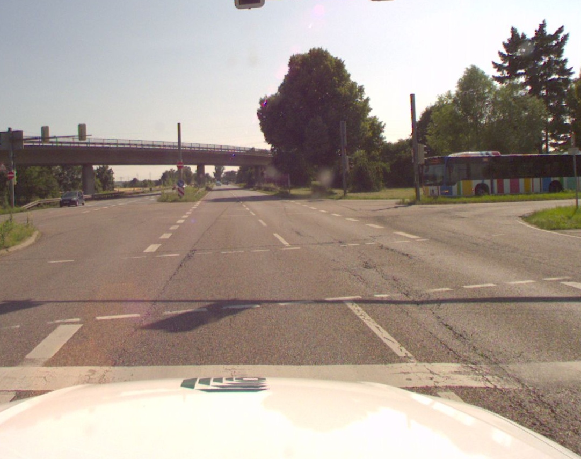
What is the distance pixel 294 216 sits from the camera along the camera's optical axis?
22.4 meters

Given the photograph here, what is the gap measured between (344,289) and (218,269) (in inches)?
103

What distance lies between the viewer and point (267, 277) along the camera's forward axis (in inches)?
329

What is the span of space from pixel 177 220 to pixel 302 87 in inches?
1313

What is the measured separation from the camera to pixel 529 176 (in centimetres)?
3698

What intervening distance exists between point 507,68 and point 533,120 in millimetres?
19186

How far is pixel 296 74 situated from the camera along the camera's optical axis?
169 ft

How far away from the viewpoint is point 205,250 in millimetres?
11576

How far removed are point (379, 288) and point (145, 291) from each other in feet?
10.8

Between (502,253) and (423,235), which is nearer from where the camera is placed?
(502,253)

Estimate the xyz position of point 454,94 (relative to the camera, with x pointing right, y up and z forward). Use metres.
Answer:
(14.04, 11.79, 47.44)

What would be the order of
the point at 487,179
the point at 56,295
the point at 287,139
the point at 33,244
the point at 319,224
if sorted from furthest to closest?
1. the point at 287,139
2. the point at 487,179
3. the point at 319,224
4. the point at 33,244
5. the point at 56,295

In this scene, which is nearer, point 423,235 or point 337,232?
point 423,235

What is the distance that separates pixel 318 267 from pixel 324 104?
4471 centimetres

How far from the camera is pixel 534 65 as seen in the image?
63289 mm

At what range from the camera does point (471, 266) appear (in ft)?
30.8

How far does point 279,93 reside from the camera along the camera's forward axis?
5486 cm

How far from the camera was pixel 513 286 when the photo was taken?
304 inches

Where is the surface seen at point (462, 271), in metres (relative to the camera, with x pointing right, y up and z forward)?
(2.67, -0.64, 8.94)

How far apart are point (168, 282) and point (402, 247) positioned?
5.94 metres

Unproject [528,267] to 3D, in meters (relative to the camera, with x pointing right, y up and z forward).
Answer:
(3.84, -0.58, 9.38)

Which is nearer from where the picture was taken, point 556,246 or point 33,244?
point 556,246

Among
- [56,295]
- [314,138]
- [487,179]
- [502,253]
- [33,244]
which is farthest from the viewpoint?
[314,138]
